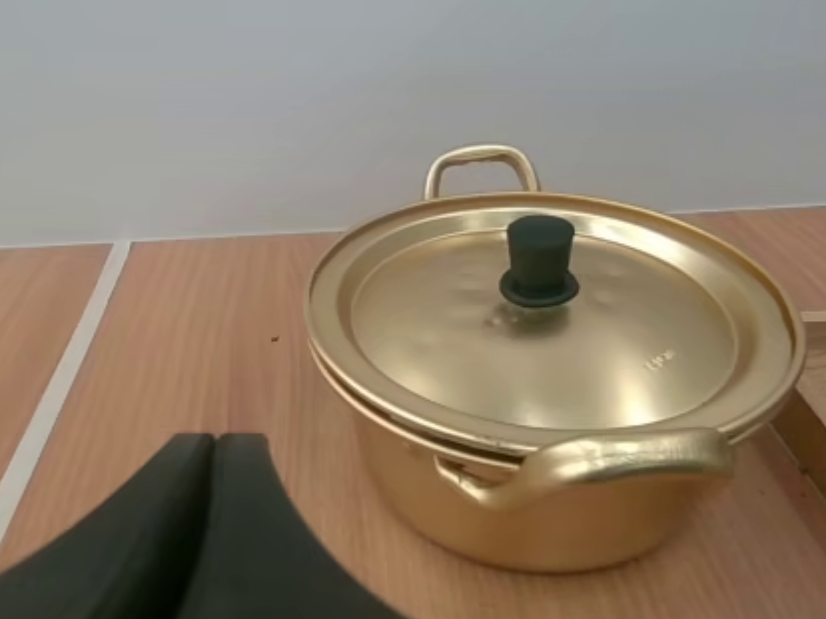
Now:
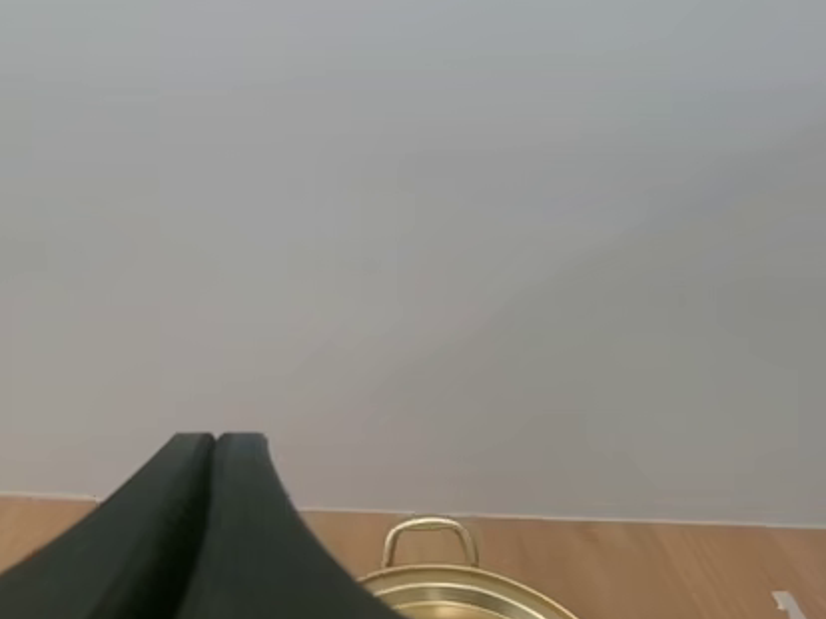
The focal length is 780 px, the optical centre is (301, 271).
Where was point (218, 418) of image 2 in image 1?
[227, 119]
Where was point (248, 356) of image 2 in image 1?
[253, 30]
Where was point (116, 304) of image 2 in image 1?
out of view
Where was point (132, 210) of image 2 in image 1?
out of view
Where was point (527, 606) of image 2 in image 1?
[607, 217]
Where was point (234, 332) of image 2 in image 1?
out of view
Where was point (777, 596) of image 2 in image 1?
out of view
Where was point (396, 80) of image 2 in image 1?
out of view
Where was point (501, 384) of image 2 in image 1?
[548, 37]
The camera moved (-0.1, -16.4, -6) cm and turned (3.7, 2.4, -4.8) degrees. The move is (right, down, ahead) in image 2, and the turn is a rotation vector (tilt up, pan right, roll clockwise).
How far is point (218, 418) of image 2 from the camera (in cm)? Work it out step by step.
Same point in image 1: (227, 119)
Lens distortion: small
Corrected for the turn = (227, 119) rotated by (-3.7, -2.4, 4.8) degrees = (206, 163)
Shift in y = 163 − 418 = -255 px
Pixels from centre = 163 − 271 = -108 px
Depth = (focal length × move down − pixels from centre × move ahead) / shift = (780 × (-16.4) − (-108) × (-6)) / (-255) = (-12792 − 648) / (-255) = -13440 / (-255) = 52.7 cm
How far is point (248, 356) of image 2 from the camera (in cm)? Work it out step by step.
Same point in image 1: (253, 30)
Lens distortion: small
Corrected for the turn = (253, 30) rotated by (-3.7, -2.4, 4.8) degrees = (239, 79)
Shift in y = 79 − 356 = -277 px
Pixels from centre = 79 − 271 = -192 px
Depth = (focal length × move down − pixels from centre × move ahead) / shift = (780 × (-16.4) − (-192) × (-6)) / (-277) = (-12792 − 1152) / (-277) = -13944 / (-277) = 50.3 cm
